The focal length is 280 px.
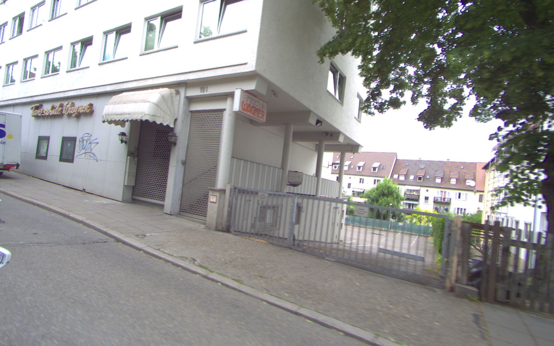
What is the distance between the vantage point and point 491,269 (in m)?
4.84

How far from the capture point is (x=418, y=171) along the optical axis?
2486 inches

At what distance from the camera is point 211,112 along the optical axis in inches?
383

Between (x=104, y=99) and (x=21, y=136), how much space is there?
188 inches

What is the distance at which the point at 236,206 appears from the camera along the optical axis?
7764mm

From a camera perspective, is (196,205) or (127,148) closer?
(196,205)

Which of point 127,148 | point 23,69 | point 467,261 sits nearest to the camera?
point 467,261

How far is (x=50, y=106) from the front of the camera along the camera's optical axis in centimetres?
1374

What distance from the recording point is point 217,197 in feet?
25.8

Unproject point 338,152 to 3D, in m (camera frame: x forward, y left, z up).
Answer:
(17.23, -3.67, 1.61)

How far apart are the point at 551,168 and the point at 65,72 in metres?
17.5

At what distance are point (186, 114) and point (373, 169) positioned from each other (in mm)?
62022

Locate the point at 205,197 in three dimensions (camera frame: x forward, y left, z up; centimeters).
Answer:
(910, 234, -51)

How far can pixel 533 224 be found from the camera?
18729 millimetres

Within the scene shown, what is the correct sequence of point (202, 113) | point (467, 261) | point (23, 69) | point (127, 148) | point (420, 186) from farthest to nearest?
1. point (420, 186)
2. point (23, 69)
3. point (127, 148)
4. point (202, 113)
5. point (467, 261)

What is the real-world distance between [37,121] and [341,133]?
49.6ft

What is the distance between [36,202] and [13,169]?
20.9ft

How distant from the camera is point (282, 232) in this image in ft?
36.0

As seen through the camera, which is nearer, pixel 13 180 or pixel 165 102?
pixel 165 102

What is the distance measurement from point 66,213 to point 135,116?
10.2 ft

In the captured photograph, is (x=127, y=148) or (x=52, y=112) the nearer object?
(x=127, y=148)

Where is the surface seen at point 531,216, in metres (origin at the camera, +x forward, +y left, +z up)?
(20.06, -17.81, -2.46)

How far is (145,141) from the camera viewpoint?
10.7 m
